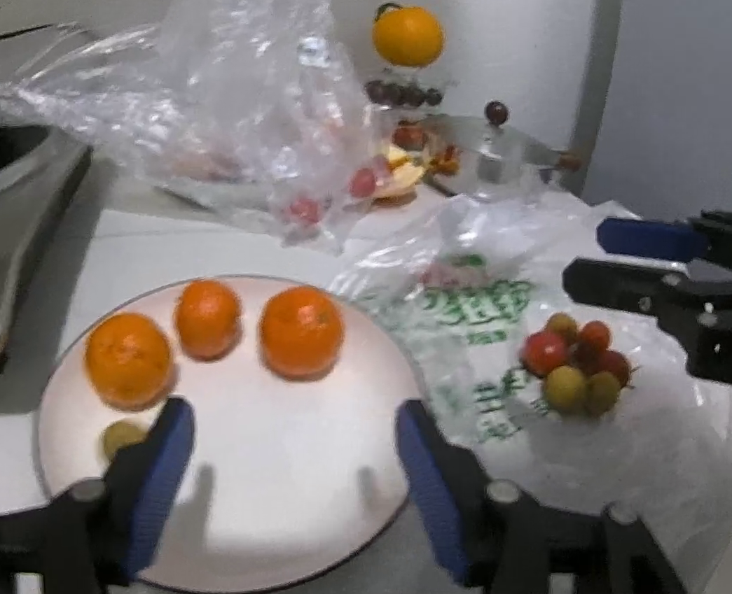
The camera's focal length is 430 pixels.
viewer distance to the white plate at (293, 513): 6 inches
the point at (531, 282) range from camera: 13 inches
3D distance between the point at (371, 236) and the white plate at (293, 513): 10 inches
the point at (36, 528) distance from lens: 2 inches
farther item, the point at (596, 188) vs the point at (18, 353): the point at (596, 188)
